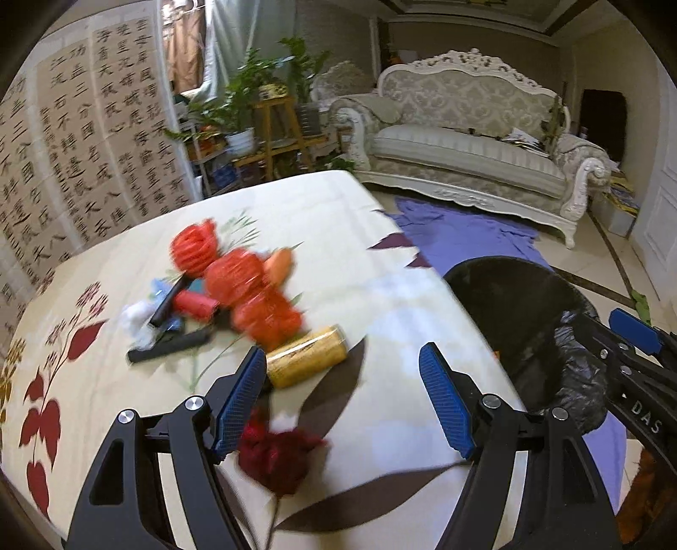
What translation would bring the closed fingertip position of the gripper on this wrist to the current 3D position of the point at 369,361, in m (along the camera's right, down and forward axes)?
(0.018, 0.016, 0.037)

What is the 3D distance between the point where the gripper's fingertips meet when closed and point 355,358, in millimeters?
43

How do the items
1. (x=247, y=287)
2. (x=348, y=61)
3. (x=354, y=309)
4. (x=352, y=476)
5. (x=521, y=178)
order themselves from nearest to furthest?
(x=352, y=476) → (x=247, y=287) → (x=354, y=309) → (x=521, y=178) → (x=348, y=61)

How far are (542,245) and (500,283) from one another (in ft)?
4.391

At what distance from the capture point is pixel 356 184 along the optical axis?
381 millimetres

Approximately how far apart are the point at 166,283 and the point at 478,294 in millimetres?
409

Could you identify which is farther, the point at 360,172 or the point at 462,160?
the point at 360,172

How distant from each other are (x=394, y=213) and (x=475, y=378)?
1489 millimetres

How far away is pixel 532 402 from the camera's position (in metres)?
0.266

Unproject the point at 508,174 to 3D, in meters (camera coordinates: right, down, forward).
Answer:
(0.952, -0.628, 1.168)

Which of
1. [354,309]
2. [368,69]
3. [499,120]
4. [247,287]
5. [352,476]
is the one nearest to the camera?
[352,476]

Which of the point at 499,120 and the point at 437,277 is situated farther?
the point at 499,120

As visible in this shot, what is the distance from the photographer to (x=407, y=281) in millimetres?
216

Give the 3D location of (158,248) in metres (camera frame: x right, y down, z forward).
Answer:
(-0.270, -0.053, 0.309)

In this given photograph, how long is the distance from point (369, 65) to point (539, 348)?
482.5 centimetres

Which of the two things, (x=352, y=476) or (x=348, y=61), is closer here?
(x=352, y=476)

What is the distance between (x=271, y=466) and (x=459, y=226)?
151.6 cm

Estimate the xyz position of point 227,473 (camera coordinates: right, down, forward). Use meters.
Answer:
(-0.069, 0.113, 0.113)

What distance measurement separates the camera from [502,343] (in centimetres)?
35.9

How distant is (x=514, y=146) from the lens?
1.168m

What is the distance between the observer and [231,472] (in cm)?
11.4

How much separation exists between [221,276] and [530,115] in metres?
2.260

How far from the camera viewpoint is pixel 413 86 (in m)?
1.612

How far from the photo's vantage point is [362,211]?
0.311m

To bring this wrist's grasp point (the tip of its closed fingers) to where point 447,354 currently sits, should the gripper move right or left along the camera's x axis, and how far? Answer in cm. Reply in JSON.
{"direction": "right", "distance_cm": 7.2}

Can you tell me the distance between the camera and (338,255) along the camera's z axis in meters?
0.251

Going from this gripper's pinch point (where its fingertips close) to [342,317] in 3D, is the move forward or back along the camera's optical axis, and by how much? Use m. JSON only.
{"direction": "forward", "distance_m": 0.065}
